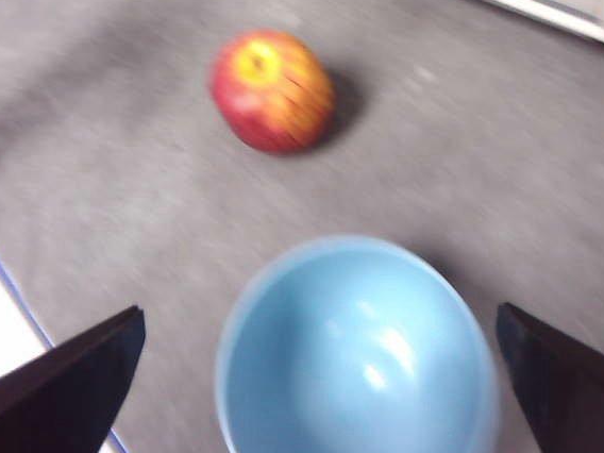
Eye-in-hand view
Prompt: Give me the range from the camera to the apple. In cm, please. Just the number.
Response: 28.6

Prompt: For a 3 centimeters opening, is the apple narrow enough?
Response: no

Prompt: depth of the empty bowl
In cm, please. Just the number.
Response: 26.1

